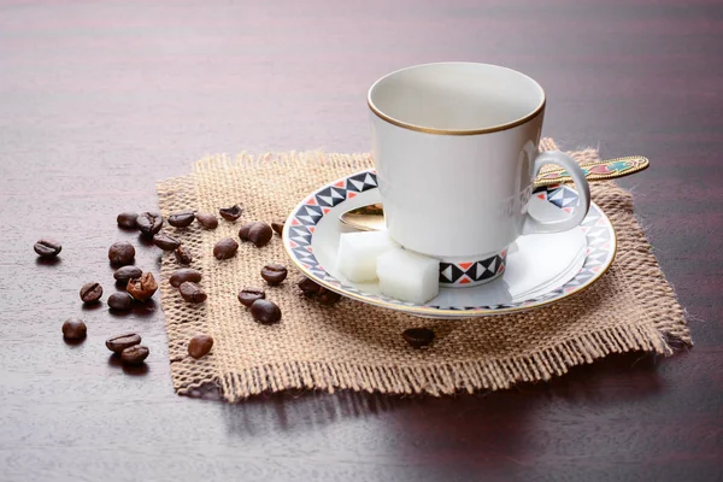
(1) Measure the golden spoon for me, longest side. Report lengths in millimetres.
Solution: 127 mm
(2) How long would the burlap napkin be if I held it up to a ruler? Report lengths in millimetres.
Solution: 192 mm
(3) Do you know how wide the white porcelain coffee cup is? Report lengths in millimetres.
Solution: 69 mm
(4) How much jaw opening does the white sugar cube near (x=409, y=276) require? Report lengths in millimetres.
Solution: 18 mm
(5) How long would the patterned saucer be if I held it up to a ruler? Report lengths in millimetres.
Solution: 125 mm
